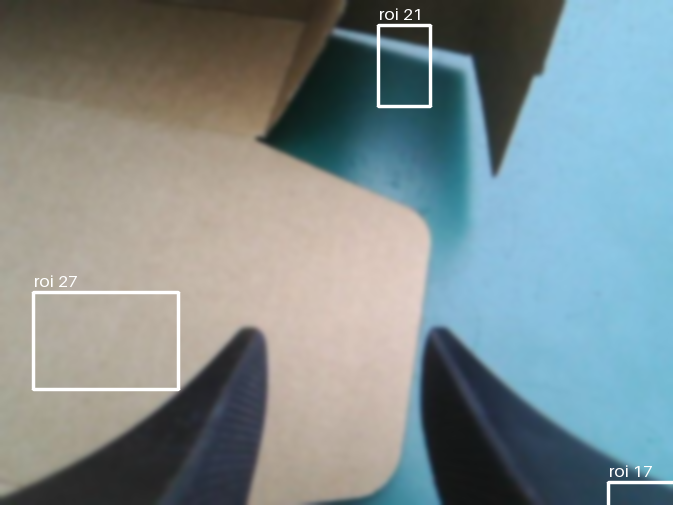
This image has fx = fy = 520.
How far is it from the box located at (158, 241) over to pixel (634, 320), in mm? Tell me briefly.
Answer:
Approximately 229 mm.
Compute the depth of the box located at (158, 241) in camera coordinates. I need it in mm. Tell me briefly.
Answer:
Close to 253 mm.
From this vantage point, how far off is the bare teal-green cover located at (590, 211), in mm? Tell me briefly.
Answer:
It's 270 mm away.
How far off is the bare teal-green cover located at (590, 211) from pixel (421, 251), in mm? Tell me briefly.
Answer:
The distance is about 93 mm.
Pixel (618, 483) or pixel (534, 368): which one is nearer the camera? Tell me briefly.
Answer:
Pixel (618, 483) is in front.
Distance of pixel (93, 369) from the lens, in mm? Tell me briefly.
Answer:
Roughly 226 mm from the viewpoint.
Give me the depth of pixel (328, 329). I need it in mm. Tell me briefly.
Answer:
Around 235 mm.
